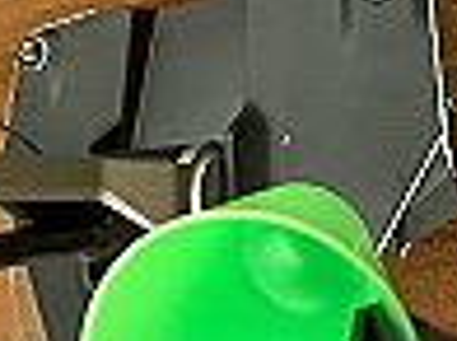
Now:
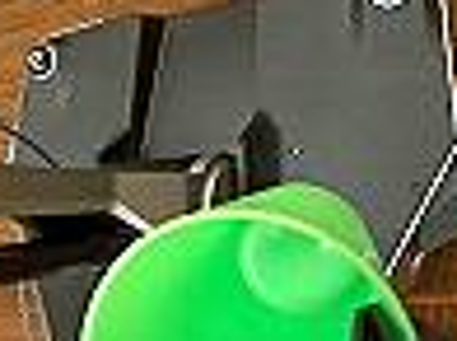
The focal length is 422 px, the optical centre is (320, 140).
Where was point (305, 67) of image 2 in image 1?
[290, 57]
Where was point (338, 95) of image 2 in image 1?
[325, 86]
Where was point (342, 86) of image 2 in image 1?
[329, 76]
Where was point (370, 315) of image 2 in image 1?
on the gripper
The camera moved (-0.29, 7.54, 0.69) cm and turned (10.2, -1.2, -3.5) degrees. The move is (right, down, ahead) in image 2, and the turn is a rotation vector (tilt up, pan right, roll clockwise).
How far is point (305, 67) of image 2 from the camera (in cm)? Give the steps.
Same point in image 1: (290, 57)
Lens distortion: small
Without the rotation = (290, 57) rotated by (-10.2, 1.2, 3.5) degrees = (302, 132)
Parallax in y = 132 − 67 = 65 px
Pixels from centre = 132 − 140 = -8 px
Depth = (focal length × move down − pixels from centre × move ahead) / parallax = (422 × 7.54 − (-8) × 0.69) / 65 = (3181.88 − (-5.52)) / 65 = 3187.4 / 65 = 49.0 cm
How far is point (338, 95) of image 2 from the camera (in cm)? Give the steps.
Same point in image 1: (325, 86)
Lens distortion: small
Without the rotation = (325, 86) rotated by (-10.2, 1.2, 3.5) degrees = (335, 162)
Parallax in y = 162 − 95 = 67 px
Pixels from centre = 162 − 140 = 22 px
Depth = (focal length × move down − pixels from centre × move ahead) / parallax = (422 × 7.54 − 22 × 0.69) / 67 = (3181.88 − 15.18) / 67 = 3166.7 / 67 = 47.3 cm
